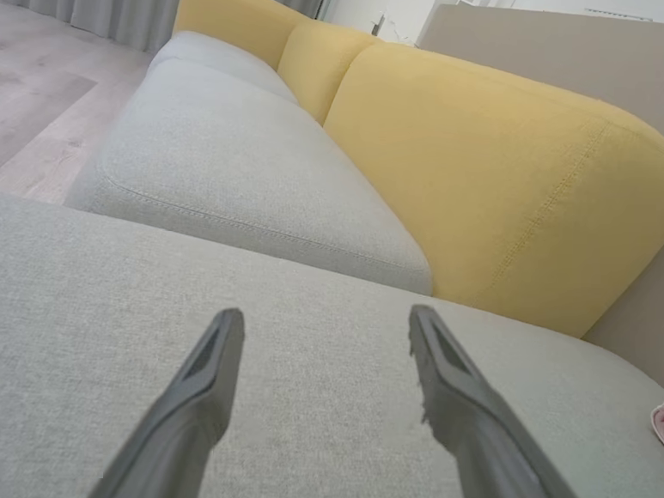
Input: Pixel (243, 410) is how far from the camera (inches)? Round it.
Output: About 9 in.
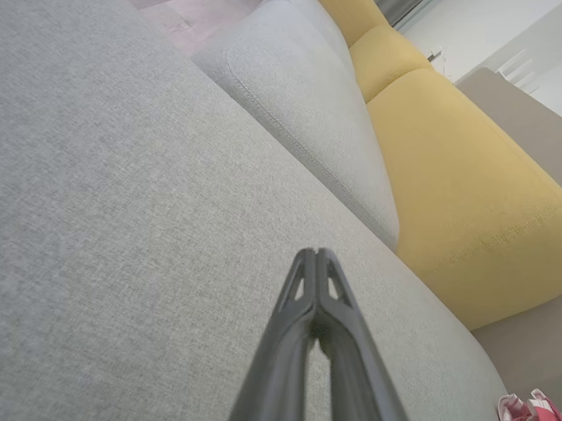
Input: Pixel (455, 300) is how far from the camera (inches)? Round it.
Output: About 28 in.
